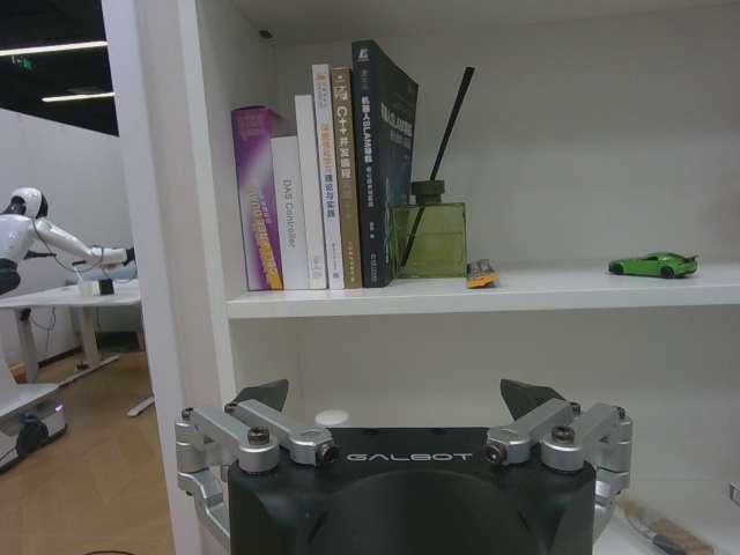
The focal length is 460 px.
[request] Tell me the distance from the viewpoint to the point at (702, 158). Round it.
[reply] 61cm
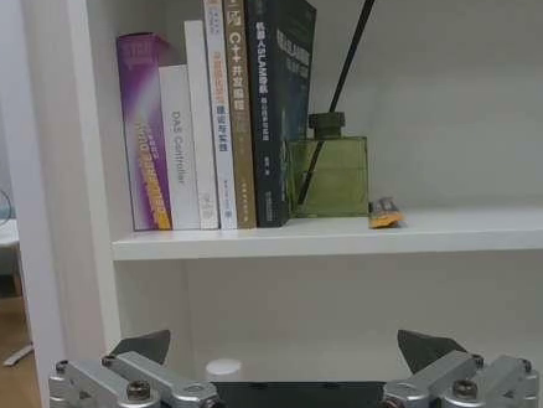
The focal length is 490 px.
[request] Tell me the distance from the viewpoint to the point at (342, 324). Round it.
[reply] 70cm
